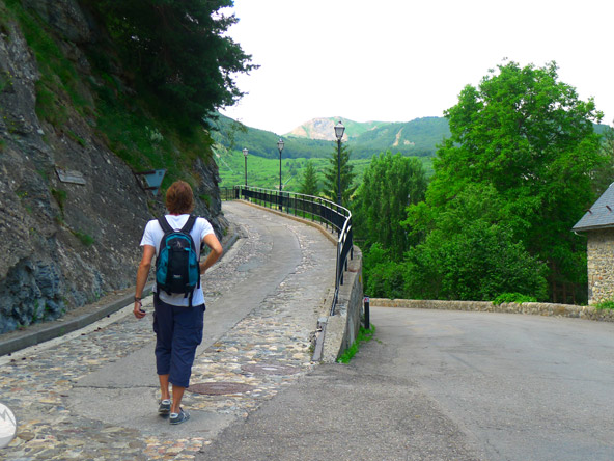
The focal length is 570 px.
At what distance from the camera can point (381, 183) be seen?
182 ft

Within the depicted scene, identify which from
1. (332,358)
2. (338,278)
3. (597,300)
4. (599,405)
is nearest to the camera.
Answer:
(599,405)

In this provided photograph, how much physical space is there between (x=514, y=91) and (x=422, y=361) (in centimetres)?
2881

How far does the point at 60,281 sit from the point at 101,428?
5.35 metres

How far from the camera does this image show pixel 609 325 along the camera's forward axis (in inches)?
603

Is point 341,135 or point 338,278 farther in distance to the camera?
point 341,135

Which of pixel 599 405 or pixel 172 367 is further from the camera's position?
pixel 599 405

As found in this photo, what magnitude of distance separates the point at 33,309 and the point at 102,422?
177 inches

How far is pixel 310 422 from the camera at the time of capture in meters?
4.46

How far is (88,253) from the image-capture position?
1076cm

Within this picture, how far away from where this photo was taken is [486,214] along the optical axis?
30.8m

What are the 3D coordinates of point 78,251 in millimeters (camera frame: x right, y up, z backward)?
(-4189, -390, -10442)

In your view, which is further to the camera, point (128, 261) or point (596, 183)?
point (596, 183)

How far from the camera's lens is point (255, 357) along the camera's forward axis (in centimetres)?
697

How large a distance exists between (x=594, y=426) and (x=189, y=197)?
3.76m

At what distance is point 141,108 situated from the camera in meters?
17.6

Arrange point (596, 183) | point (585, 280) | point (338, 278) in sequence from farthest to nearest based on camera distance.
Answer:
point (596, 183) > point (585, 280) > point (338, 278)

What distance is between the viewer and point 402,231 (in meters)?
52.2

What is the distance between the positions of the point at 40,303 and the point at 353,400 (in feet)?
17.8

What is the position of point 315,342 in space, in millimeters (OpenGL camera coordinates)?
(117, -1486, -7660)

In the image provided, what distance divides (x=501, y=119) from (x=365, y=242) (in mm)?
27887

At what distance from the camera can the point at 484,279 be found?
2579 centimetres

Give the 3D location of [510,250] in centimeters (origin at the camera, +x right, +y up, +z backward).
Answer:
(908, -90, -2580)
